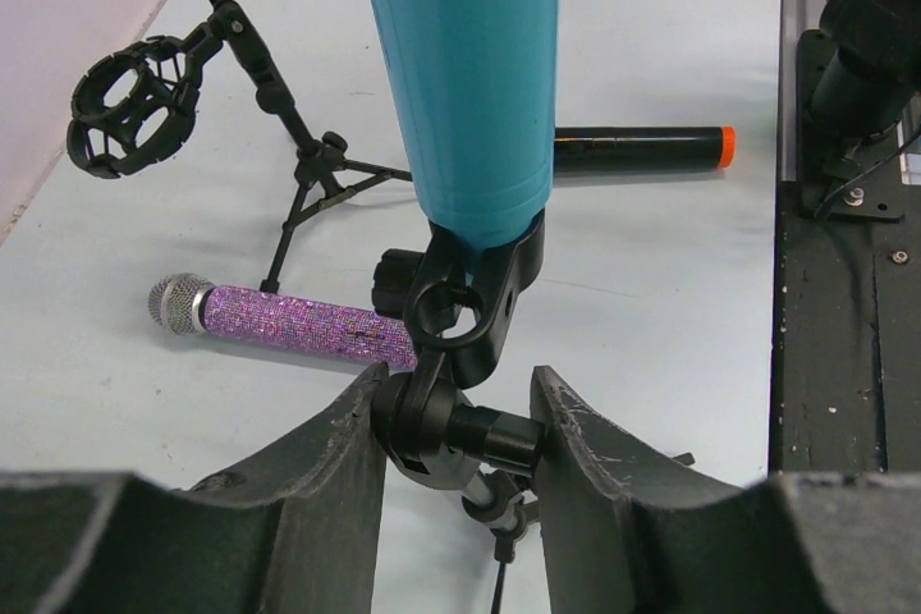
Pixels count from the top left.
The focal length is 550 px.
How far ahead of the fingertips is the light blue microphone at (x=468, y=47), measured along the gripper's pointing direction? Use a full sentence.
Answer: Along where the gripper points, the separation between its tips and the light blue microphone at (x=468, y=47) is 0.8 centimeters.
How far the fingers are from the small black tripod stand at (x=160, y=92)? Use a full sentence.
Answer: The small black tripod stand at (x=160, y=92) is located 29.8 centimeters from the end effector's fingertips.
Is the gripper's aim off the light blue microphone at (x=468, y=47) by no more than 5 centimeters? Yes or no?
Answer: No
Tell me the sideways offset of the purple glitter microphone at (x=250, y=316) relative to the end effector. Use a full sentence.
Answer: To be in line with the purple glitter microphone at (x=250, y=316), the fingertips should slide 16.6 centimeters to the left.
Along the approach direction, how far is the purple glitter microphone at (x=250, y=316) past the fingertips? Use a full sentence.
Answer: To be level with the purple glitter microphone at (x=250, y=316), the gripper must still advance 18.3 centimeters.
